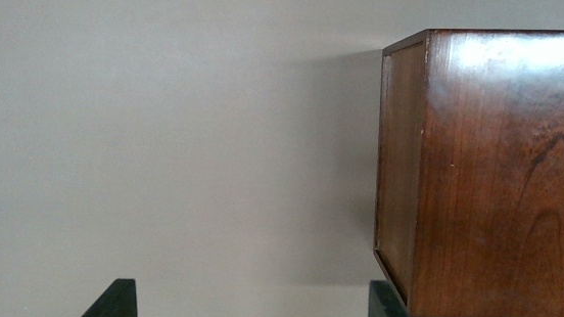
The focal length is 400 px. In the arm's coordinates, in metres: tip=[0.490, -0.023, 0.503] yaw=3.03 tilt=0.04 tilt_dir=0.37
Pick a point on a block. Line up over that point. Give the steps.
Block: pixel (488, 190)
Going straight down, the gripper lands at: (282, 156)
Gap right in the picture: about 0.242 m
Gap up in the picture: about -0.020 m
Picture right, in the arm's axes = (cos(yaw), sin(yaw)) = (cos(3.03), sin(3.03)) = (-0.994, 0.111)
Picture up, in the arm's axes = (-sin(yaw), cos(yaw)) = (-0.111, -0.994)
Move = gap right * picture right + gap up * picture up = 0.242 * (-0.994, 0.111) + (-0.020) * (-0.111, -0.994) = (-0.238, 0.047) m
Target = tip + move = (0.490, -0.023) + (-0.238, 0.047) = (0.252, 0.024) m
Length of the move = sqrt((-0.238)^2 + 0.047^2) = 0.243 m
Lined up to begin with (within 0.02 m)? 0.243 >= 0.02, so no
